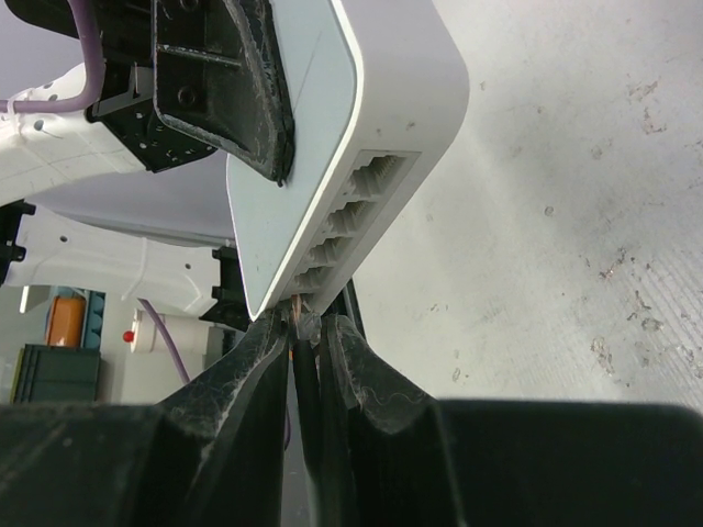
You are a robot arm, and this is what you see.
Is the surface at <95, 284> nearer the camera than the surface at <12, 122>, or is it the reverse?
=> The surface at <12, 122>.
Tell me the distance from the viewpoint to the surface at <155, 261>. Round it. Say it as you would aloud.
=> Forty-eight centimetres.
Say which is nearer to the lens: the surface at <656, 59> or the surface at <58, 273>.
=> The surface at <656, 59>.
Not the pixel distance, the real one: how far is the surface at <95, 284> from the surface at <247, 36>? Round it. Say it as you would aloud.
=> Forty-one centimetres.
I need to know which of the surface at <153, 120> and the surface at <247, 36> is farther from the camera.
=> The surface at <153, 120>.
